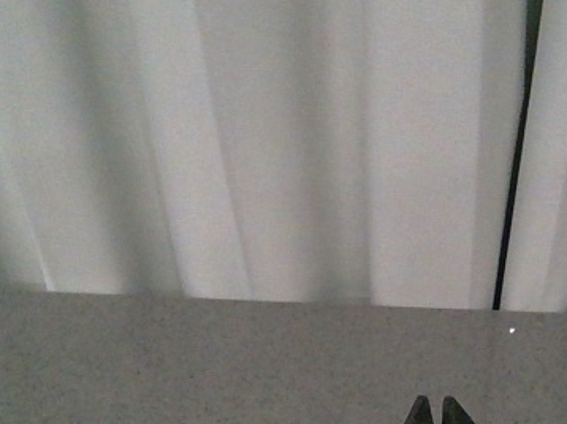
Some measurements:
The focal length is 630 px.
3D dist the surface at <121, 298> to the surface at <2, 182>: 16.3 cm
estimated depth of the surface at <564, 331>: 55.0 cm
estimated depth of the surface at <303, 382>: 52.2 cm
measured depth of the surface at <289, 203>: 58.8 cm
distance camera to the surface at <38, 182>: 62.4 cm
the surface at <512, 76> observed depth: 50.8 cm
